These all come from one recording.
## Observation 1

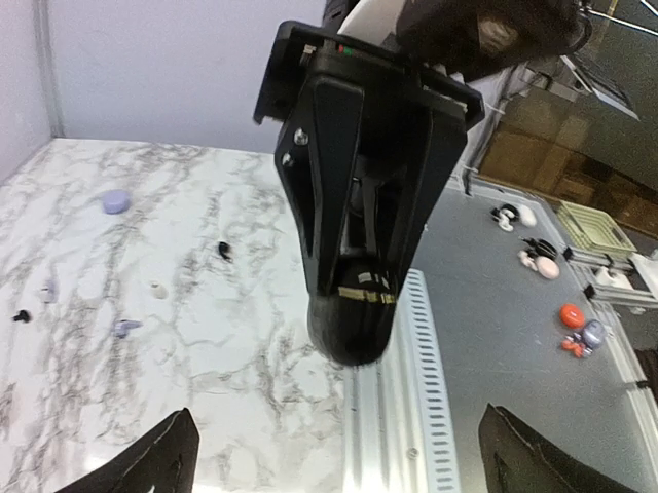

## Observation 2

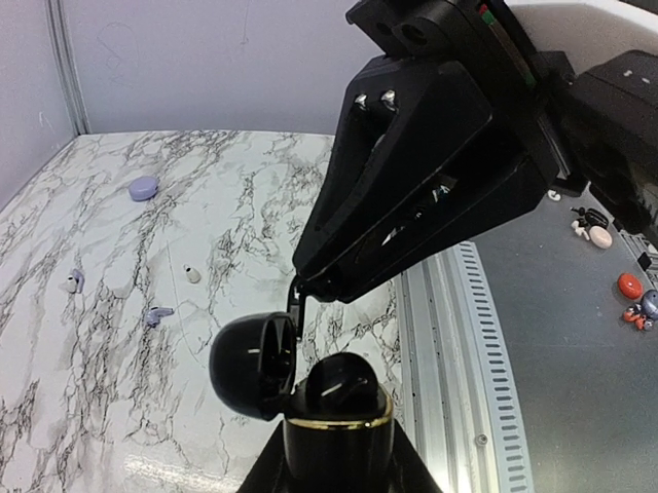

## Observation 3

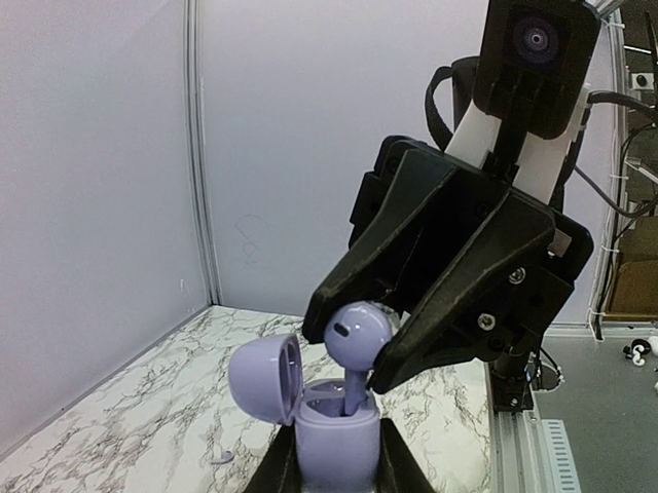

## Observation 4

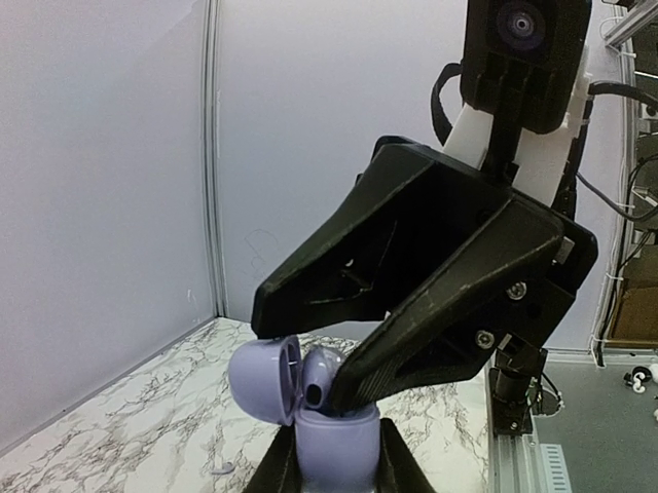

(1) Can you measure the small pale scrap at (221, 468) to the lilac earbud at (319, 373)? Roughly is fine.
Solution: Somewhere around 464 mm.
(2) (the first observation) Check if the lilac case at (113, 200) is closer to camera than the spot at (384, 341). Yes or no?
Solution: No
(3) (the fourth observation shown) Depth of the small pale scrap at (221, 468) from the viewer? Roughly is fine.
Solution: Roughly 414 mm.
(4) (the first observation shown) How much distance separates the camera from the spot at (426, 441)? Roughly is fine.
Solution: Approximately 332 mm.
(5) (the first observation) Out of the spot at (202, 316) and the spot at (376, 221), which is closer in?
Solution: That's the spot at (376, 221).
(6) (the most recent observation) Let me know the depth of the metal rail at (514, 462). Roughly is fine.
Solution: About 403 mm from the camera.
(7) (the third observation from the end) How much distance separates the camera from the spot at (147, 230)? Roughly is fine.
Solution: Depth: 433 mm.
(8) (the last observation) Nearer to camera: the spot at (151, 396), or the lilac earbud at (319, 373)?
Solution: I'd say the lilac earbud at (319, 373).
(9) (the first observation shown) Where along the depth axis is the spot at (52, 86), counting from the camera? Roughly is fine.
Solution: The spot at (52, 86) sits about 564 mm away.
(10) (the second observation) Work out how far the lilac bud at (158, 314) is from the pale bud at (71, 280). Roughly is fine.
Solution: My estimate is 141 mm.
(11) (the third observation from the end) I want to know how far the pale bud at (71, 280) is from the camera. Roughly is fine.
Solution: Maybe 345 mm.
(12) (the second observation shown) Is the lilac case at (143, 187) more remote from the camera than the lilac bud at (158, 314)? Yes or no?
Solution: Yes
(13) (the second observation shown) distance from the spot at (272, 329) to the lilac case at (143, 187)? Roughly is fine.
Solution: ~502 mm
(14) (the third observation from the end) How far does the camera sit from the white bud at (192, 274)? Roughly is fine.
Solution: Close to 376 mm.
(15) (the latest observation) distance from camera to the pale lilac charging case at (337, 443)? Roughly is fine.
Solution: Around 66 mm.
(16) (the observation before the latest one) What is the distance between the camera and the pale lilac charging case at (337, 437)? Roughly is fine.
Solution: The pale lilac charging case at (337, 437) sits about 70 mm away.
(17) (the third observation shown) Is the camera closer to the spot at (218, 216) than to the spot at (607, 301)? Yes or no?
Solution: No
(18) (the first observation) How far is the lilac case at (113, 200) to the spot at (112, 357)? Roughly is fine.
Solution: I get 280 mm.
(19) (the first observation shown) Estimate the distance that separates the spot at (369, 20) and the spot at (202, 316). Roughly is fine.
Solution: Best guess: 360 mm.
